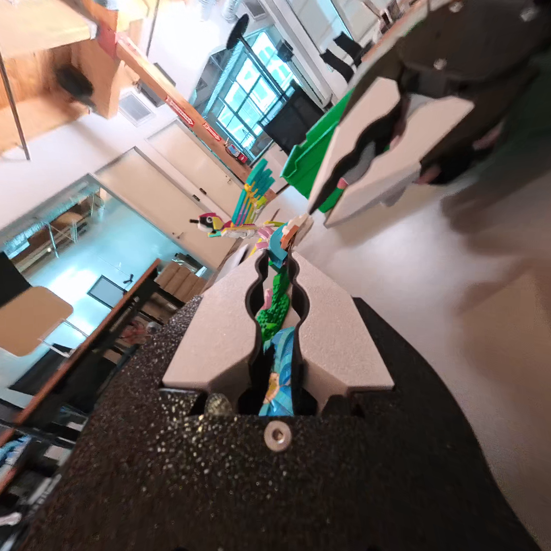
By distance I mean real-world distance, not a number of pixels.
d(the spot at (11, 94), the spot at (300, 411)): 3.87 m
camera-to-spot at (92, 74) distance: 3.30 m
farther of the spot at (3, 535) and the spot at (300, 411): the spot at (3, 535)
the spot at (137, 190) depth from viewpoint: 3.93 m
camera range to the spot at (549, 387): 0.10 m
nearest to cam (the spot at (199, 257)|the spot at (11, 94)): the spot at (11, 94)
